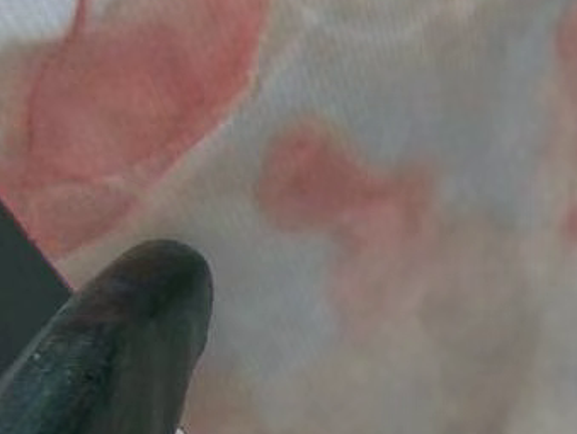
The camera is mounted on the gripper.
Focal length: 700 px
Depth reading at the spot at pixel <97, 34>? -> 10.3 cm
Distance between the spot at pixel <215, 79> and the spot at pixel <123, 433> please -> 6.1 cm
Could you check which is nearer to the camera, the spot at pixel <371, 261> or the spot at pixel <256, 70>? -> The spot at pixel <256, 70>
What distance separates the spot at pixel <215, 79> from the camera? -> 11.3 cm
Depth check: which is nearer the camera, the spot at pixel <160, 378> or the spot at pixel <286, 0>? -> The spot at pixel <160, 378>
